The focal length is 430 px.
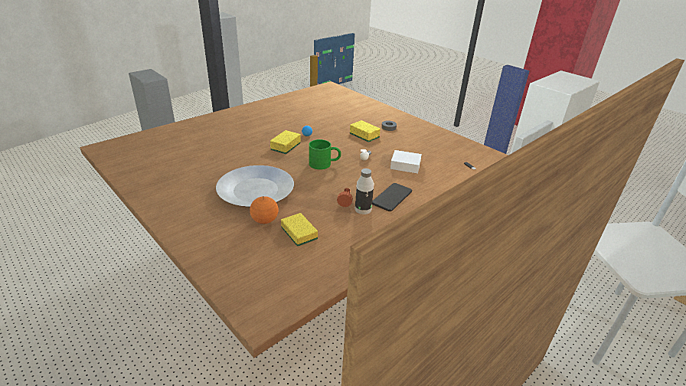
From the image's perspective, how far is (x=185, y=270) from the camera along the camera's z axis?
109.3 centimetres

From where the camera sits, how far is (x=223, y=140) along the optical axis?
66.72 inches

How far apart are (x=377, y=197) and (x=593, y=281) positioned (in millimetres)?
1663

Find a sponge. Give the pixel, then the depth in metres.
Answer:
(364, 131), 1.726 metres

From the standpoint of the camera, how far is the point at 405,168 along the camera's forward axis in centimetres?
154.6

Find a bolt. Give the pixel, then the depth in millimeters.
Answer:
[344,197], 1333 millimeters

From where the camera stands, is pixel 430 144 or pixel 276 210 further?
pixel 430 144

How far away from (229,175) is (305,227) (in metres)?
0.39

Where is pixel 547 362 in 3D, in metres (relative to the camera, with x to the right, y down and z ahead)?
(0.909, 0.753, 1.924)

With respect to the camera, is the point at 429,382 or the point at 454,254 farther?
the point at 429,382

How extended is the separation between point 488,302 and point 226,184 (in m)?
0.89

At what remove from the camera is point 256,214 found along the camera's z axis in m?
1.22

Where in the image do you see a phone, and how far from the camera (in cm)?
(391, 197), 139.5 cm

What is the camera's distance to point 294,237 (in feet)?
3.89

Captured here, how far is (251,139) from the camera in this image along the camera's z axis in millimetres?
1716

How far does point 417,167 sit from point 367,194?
32.4 cm

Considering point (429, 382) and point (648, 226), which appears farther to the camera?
point (648, 226)

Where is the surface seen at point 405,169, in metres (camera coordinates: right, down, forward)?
(0.223, -0.083, 1.547)

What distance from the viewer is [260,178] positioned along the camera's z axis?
1.46 meters

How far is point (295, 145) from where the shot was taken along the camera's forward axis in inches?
65.93
